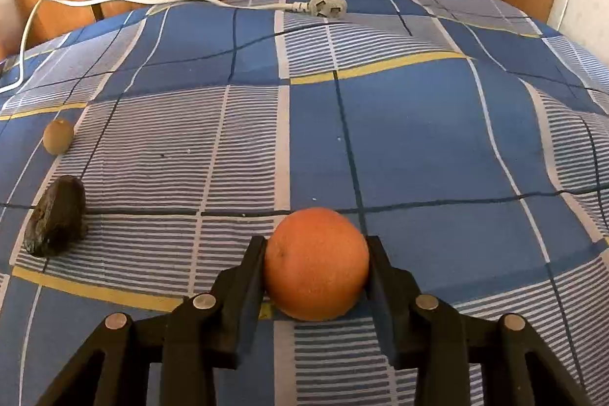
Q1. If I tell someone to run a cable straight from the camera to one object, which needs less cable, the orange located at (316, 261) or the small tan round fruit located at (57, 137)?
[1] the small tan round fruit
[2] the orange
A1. [2] the orange

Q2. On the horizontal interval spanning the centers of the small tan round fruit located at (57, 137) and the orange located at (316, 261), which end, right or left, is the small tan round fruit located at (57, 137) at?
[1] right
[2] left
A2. [2] left

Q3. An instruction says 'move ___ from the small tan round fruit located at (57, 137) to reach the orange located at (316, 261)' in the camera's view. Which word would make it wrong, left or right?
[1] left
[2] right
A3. [1] left

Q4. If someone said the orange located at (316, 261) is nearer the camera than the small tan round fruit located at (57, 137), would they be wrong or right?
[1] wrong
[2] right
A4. [2] right

